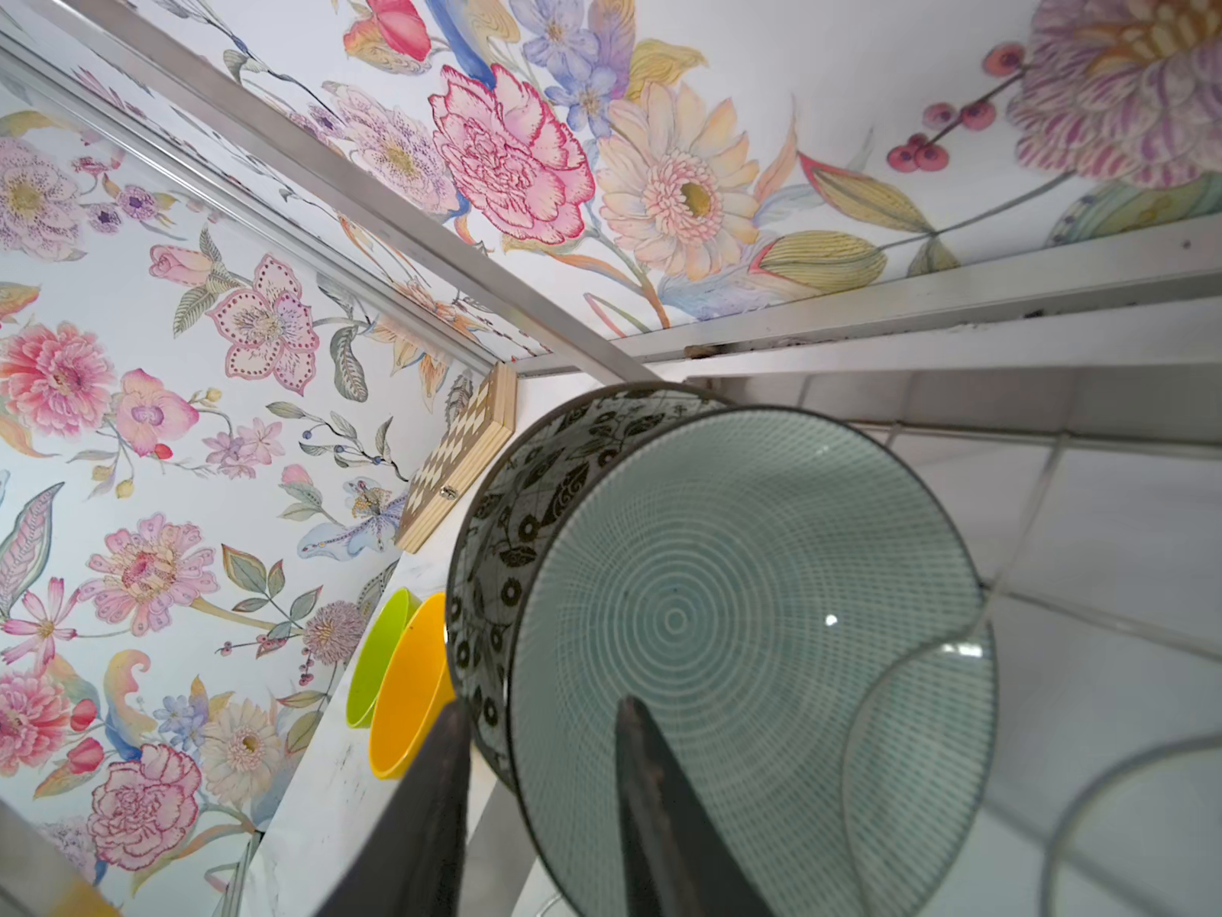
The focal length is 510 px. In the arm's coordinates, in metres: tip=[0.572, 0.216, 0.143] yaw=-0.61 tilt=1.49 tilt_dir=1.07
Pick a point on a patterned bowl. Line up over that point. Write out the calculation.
Patterned bowl: pixel (557, 460)
Where the gripper would land: (800, 839)
Gap right in the image: about 0.012 m (measured parallel to the ground, though from here the point appears left of the landing spot)
Gap up in the image: about 0.063 m
Image right, in the arm's axes = (cos(yaw), sin(yaw)) = (cos(-0.61), sin(-0.61)) = (0.820, -0.573)
Image up, in the arm's axes = (-sin(yaw), cos(yaw)) = (0.573, 0.820)
Move = gap right * image right + gap up * image up = 0.012 * (0.820, -0.573) + 0.063 * (0.573, 0.820) = (0.046, 0.045) m
Goal = tip + move = (0.572, 0.216) + (0.046, 0.045) = (0.618, 0.261) m
Distance to move = sqrt(0.046^2 + 0.045^2) = 0.064 m
Lined up already (within 0.02 m)? 0.064 >= 0.02, so no
